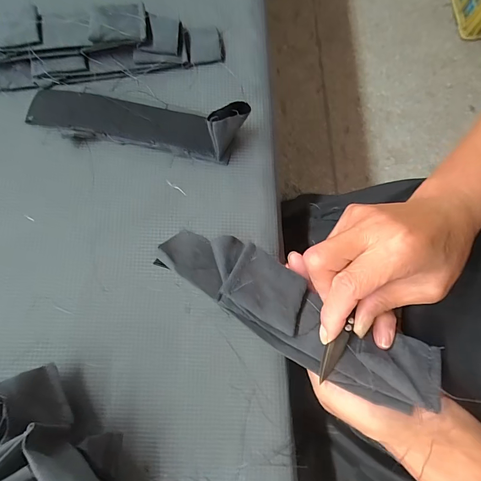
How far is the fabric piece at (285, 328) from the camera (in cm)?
21.9
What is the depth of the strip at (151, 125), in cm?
30.8
